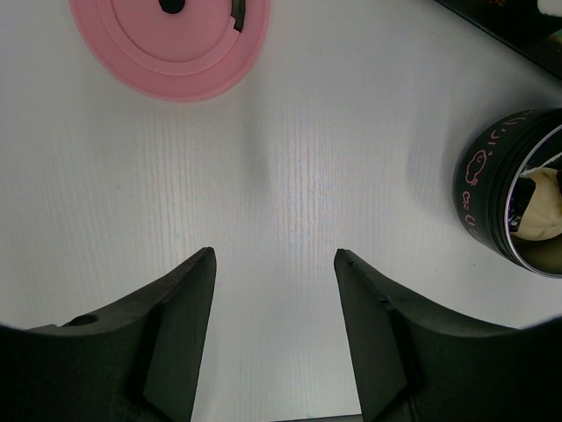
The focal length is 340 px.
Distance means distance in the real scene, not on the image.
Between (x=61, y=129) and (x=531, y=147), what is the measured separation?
0.32 metres

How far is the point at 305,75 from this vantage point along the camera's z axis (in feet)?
0.81

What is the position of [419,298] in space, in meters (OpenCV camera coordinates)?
(0.037, 0.023, 0.092)

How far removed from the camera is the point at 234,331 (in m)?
0.30

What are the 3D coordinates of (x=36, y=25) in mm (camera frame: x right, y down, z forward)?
(-160, -123, 220)

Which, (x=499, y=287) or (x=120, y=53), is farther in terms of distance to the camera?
(x=499, y=287)

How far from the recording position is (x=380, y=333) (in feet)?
0.29

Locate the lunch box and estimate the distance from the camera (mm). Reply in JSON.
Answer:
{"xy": [492, 198], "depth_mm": 236}

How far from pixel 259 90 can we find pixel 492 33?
0.538ft

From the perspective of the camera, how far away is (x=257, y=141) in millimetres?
257

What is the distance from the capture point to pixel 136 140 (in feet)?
0.81

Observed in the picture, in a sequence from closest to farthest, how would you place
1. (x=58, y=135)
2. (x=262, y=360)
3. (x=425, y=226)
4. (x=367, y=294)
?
(x=367, y=294) → (x=58, y=135) → (x=425, y=226) → (x=262, y=360)

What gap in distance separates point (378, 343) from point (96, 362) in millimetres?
68

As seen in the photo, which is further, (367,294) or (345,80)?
(345,80)

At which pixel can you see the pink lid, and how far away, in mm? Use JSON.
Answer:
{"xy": [172, 40], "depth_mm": 217}

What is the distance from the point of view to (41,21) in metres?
0.22

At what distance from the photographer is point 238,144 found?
0.26 meters

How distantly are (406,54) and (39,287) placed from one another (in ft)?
1.10

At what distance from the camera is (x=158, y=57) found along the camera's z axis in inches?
8.63
